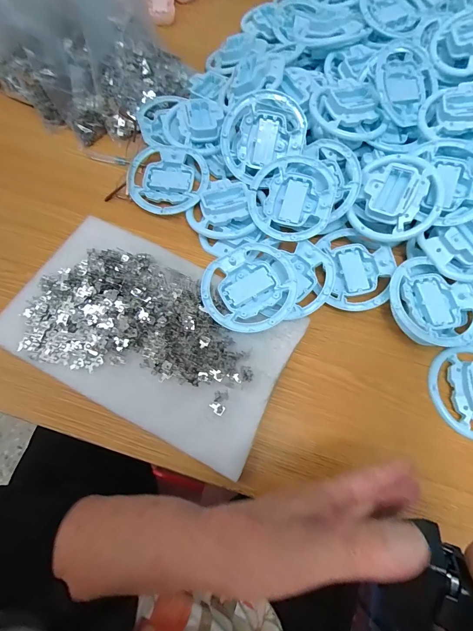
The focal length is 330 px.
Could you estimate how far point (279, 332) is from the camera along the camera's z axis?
1.203 feet

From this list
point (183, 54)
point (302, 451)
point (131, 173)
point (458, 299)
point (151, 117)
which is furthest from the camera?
point (183, 54)

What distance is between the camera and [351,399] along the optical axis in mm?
362

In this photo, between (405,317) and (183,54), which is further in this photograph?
(183,54)

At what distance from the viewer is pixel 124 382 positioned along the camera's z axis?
347mm

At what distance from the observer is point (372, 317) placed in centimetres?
39.6

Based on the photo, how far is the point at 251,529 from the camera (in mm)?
194

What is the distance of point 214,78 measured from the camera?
1.725ft

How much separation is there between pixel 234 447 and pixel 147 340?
0.145m

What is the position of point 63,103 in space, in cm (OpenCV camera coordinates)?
(-24.5, -30.1, 46.4)

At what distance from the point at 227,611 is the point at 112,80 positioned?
651 millimetres

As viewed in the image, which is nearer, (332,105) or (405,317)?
(405,317)

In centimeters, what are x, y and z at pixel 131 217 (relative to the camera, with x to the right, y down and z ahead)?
(-15.5, -14.4, 47.9)

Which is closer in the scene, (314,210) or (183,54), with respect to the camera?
(314,210)

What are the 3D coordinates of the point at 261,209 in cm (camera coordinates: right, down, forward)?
(3.0, -13.0, 40.2)

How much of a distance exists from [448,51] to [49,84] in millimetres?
542

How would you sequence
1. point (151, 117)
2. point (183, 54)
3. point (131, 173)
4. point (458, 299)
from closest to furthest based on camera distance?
1. point (458, 299)
2. point (131, 173)
3. point (151, 117)
4. point (183, 54)

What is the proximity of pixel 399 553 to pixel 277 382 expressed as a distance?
0.204 metres

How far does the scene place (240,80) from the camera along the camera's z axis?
454mm

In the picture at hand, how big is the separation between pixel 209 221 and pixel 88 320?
7.19 inches

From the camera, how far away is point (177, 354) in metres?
0.351

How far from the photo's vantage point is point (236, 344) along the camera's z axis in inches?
14.15

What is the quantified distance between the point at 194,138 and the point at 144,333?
0.285 meters
